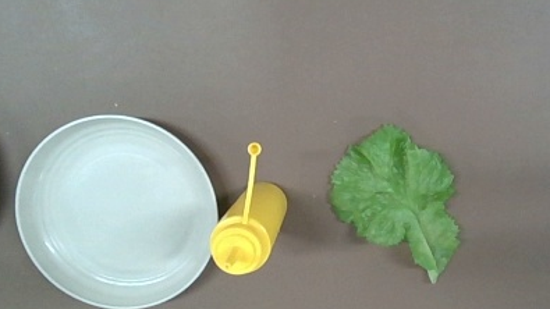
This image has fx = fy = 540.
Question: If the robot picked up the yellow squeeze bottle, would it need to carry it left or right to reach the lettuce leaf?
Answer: right

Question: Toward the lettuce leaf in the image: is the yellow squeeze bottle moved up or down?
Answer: up

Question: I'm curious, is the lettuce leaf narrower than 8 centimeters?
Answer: no

